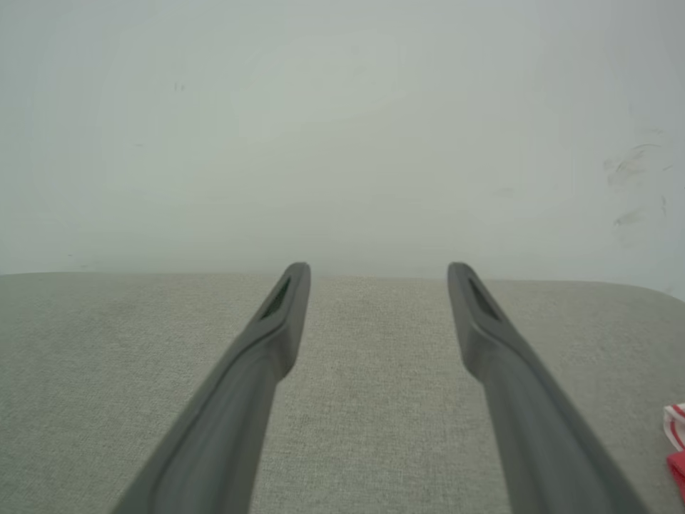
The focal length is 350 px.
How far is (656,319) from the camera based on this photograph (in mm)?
346

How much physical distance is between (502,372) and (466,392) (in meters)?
0.235

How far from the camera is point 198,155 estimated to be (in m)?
0.641

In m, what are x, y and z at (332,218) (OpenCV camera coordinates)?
(-0.017, -0.070, 0.644)

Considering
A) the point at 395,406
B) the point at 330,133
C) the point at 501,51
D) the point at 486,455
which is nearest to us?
the point at 486,455

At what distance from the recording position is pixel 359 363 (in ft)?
1.051

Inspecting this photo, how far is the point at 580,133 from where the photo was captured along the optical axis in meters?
0.502

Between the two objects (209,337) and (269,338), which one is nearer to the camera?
(269,338)

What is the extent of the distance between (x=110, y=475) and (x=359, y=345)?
0.692ft

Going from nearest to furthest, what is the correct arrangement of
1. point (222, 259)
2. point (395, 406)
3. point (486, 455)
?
point (486, 455) → point (395, 406) → point (222, 259)

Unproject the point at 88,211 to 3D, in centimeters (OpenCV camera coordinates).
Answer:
(-51.9, -9.3, 74.5)

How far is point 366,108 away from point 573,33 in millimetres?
313

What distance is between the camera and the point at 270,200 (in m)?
0.651

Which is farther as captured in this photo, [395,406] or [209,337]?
[209,337]

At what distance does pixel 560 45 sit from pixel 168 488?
0.624m

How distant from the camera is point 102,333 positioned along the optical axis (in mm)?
398

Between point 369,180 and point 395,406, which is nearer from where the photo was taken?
point 395,406

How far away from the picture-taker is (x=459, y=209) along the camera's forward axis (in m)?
0.591

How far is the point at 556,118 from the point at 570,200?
140 mm

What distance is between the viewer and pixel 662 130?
18.70 inches

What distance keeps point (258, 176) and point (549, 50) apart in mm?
500

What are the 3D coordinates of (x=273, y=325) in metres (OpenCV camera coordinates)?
(-0.016, 0.016, 0.084)

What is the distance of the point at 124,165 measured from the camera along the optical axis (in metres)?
0.679
